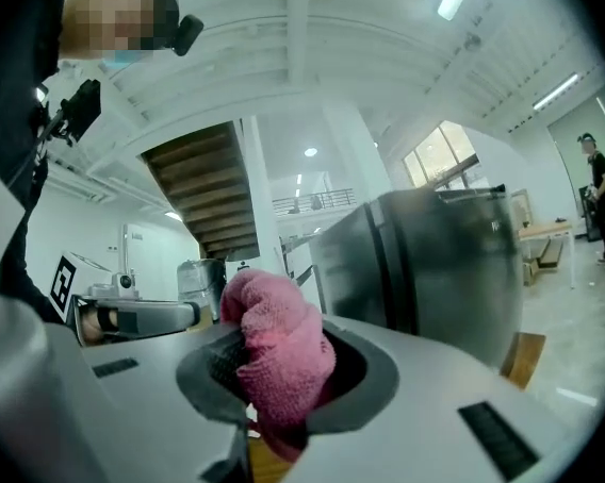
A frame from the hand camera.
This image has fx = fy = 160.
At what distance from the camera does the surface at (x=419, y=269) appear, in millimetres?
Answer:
138 millimetres
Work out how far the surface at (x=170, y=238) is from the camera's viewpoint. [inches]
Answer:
128.7 inches
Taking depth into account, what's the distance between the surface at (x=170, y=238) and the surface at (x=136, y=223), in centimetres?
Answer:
105.3 centimetres
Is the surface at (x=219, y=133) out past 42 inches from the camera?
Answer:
yep
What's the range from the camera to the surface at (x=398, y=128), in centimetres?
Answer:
479.4 centimetres
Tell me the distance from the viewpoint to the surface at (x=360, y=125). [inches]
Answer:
46.2 inches
